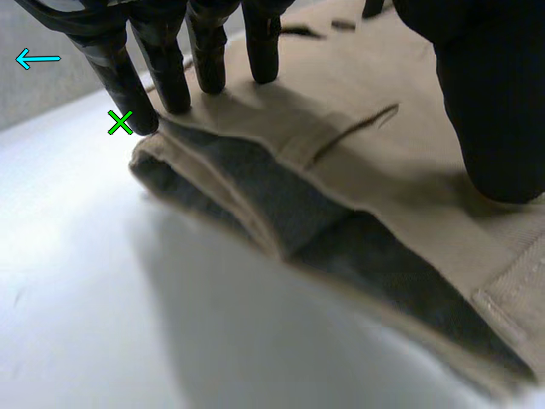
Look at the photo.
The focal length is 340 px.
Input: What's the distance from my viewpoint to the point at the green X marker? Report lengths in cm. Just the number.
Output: 44.9
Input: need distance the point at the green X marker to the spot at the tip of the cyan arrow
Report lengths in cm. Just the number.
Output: 24.4
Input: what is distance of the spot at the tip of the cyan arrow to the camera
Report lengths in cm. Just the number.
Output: 52.6
